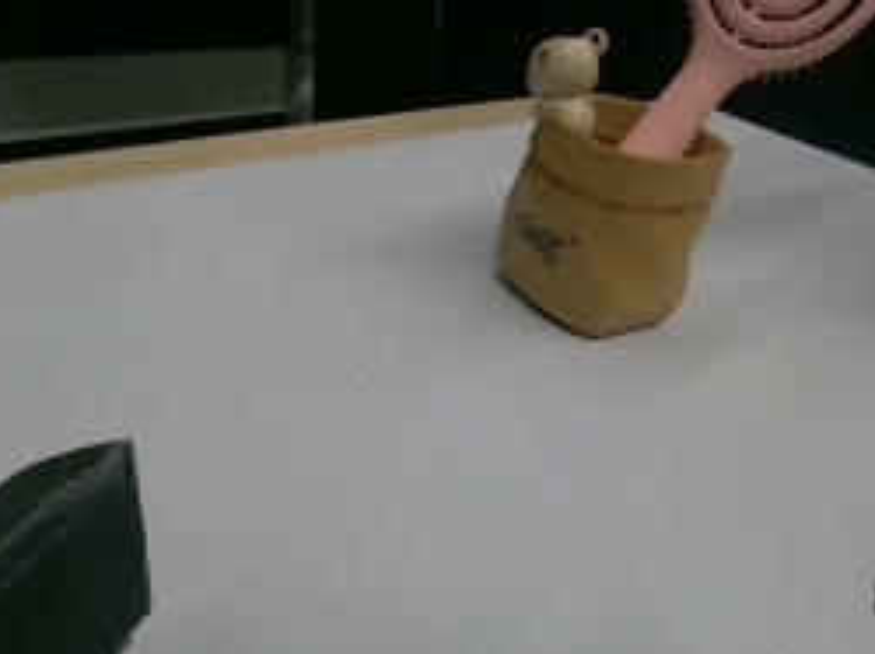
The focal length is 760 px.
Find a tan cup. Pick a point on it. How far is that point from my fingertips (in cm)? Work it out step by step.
Where the fingertips would meet: at (509, 469), depth ≈ 11.4 cm
Tan cup: at (607, 211), depth ≈ 28.3 cm
Forward = object depth − fingertip depth = 28.3 − 11.4 = 16.9 cm
Right of the fingertips ≈ 5.1 cm
Down from the fingertips ≈ -8.5 cm
Distance = √(forward² + right² + down²) = √(16.9² + 5.1² + (-8.5)²) = 19.6 cm
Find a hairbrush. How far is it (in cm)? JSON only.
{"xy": [740, 40], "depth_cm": 28.2}
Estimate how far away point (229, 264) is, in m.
0.326
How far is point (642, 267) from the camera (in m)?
0.297
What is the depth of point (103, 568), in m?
0.075
